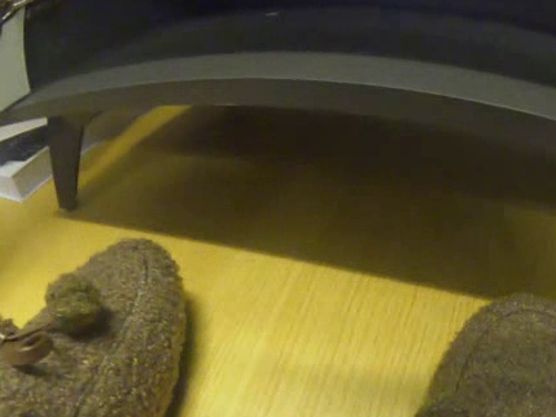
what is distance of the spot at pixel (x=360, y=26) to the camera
25.7 centimeters
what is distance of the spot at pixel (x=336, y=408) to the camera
15.5 centimeters
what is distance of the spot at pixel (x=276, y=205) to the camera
28.0 centimeters
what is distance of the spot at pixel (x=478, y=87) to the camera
14.4 centimeters
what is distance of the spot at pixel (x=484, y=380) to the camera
10.9 centimeters
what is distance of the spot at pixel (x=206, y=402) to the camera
16.8 centimeters
